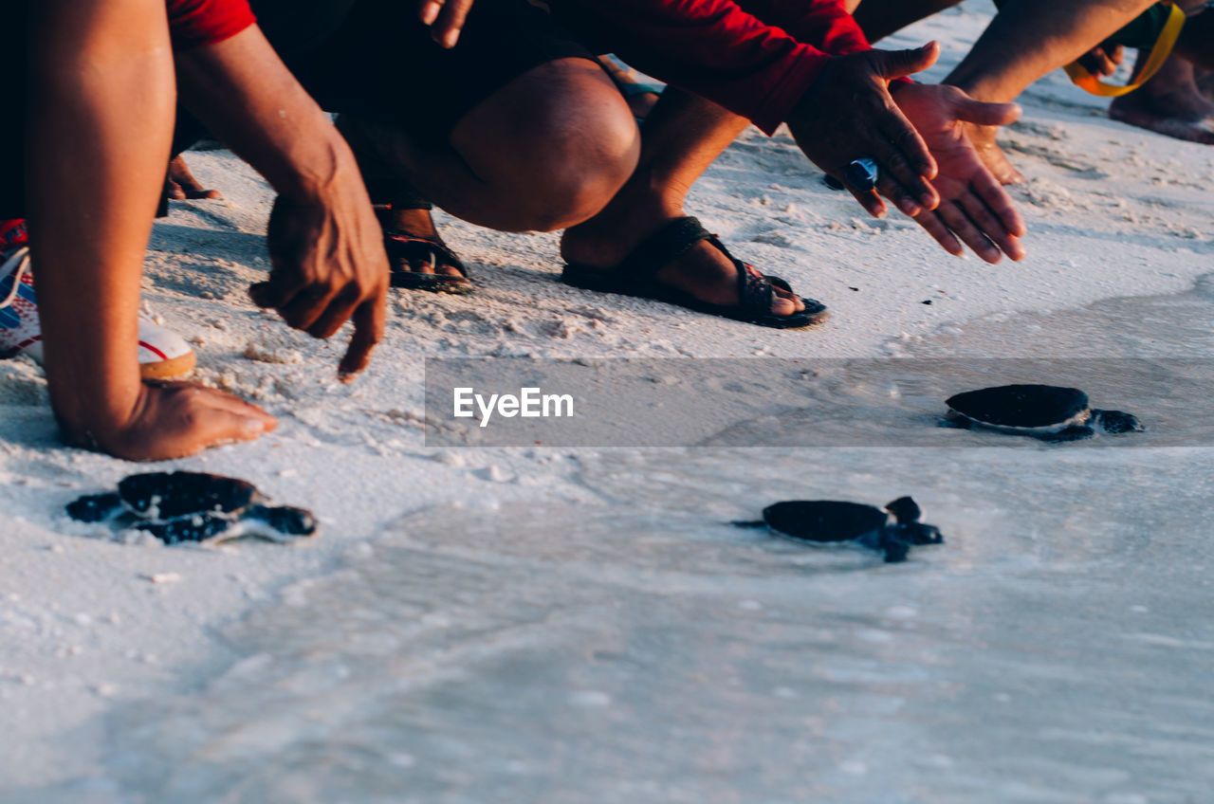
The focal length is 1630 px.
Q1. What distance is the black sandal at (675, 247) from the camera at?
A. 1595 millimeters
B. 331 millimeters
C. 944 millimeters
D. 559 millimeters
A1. A

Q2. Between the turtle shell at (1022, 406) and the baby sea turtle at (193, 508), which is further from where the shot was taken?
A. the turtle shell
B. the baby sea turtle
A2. A

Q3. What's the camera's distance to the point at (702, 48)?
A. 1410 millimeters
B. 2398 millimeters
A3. A

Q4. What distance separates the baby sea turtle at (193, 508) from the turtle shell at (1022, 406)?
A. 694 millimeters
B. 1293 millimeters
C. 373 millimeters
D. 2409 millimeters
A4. A

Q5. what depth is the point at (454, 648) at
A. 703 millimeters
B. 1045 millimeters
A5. B

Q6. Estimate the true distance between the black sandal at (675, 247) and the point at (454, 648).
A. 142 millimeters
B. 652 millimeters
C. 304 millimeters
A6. B

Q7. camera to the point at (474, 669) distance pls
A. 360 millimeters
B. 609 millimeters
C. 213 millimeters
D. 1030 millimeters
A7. D

